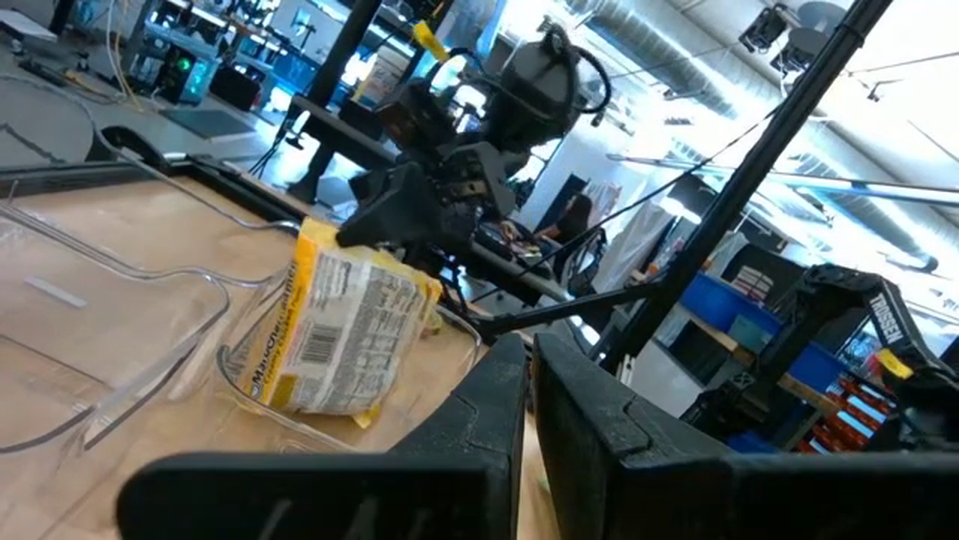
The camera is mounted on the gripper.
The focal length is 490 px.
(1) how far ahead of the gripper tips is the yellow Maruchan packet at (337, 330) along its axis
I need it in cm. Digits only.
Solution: 23.2
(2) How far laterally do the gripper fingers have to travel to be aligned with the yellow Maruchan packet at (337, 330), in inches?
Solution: left by 4.8
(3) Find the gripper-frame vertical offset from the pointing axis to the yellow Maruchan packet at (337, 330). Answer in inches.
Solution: down by 4.3
